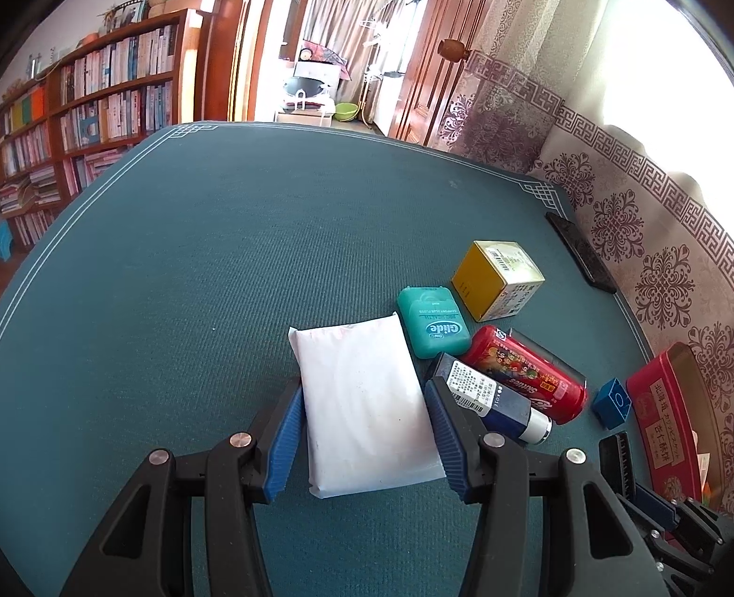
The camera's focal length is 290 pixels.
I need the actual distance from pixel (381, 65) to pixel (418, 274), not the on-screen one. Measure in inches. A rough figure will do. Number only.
179
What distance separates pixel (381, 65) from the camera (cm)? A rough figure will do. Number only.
324
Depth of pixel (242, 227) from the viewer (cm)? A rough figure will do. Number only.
22
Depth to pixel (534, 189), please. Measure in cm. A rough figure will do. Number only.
47
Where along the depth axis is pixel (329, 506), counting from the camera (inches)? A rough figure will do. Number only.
4
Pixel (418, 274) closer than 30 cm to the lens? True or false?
True.
